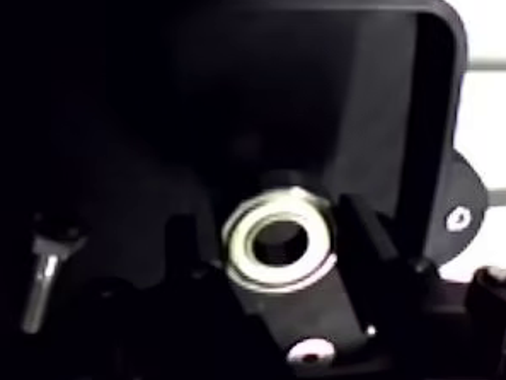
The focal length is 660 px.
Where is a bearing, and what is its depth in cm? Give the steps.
Location: (241, 246)
Edges: (228, 248), (331, 234)
Size in pixels = √((331 − 228)² + (248 − 234)²) = 104 px
Physical size ≈ 2.9 cm
Depth = focal length × physical size ÷ size in pixels = 660 × 2.9 ÷ 104 = 18.4 cm
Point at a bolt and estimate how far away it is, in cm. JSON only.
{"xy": [45, 276], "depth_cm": 19.8}
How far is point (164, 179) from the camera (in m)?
0.187
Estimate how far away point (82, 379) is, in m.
0.107
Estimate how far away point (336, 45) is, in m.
0.169
